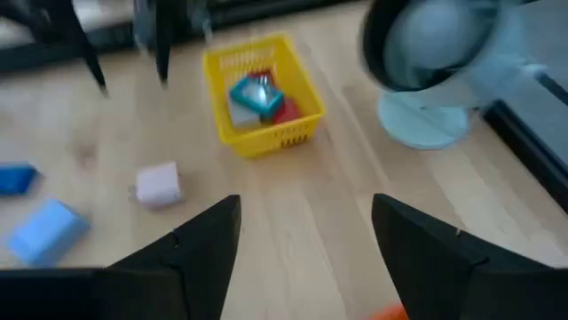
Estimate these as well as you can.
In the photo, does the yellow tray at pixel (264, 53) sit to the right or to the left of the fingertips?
left
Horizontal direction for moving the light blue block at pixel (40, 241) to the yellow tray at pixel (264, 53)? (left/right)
right
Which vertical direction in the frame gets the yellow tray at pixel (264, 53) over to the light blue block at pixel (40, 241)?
down
